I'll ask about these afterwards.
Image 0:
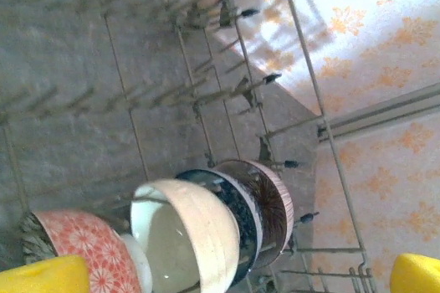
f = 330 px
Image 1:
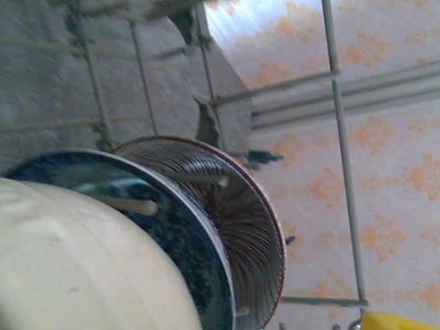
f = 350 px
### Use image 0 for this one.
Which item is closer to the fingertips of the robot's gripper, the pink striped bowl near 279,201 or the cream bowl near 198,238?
the cream bowl

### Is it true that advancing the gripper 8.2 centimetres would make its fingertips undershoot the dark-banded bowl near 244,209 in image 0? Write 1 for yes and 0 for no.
1

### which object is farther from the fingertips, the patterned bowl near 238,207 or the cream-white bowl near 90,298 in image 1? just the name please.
the patterned bowl

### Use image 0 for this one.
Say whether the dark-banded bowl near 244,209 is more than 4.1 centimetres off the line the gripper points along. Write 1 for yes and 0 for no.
1

